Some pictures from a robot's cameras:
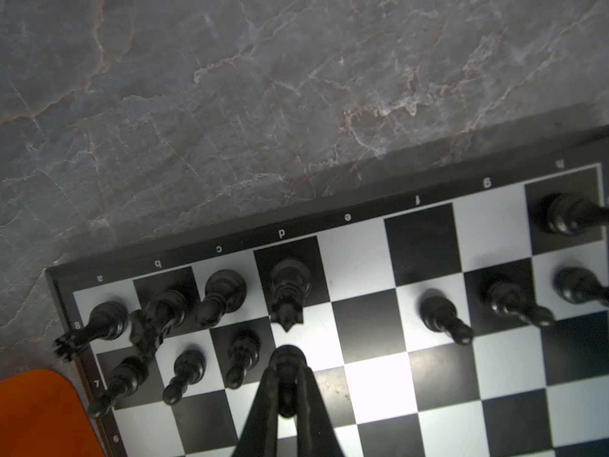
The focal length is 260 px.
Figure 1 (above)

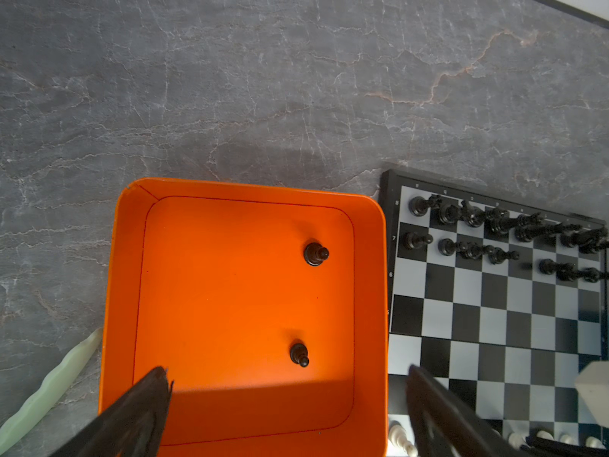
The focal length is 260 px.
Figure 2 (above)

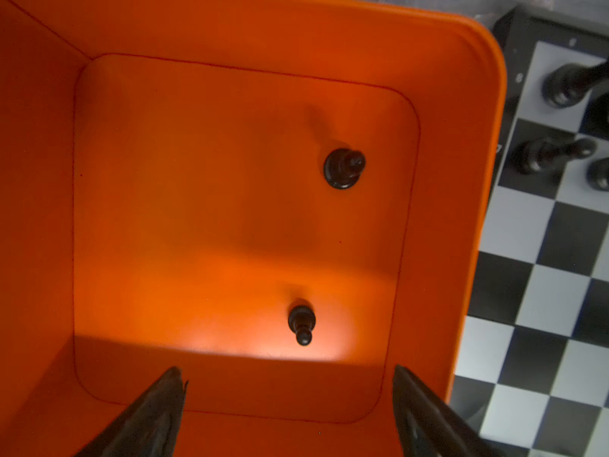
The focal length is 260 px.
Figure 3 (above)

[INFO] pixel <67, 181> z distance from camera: 127 mm
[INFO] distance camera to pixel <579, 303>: 145 mm
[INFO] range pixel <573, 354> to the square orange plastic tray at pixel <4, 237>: 281 mm
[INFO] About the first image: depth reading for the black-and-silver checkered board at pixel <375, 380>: 131 mm
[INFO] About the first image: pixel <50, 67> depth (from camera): 127 mm
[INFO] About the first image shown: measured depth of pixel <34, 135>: 130 mm
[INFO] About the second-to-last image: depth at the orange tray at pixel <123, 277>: 163 mm
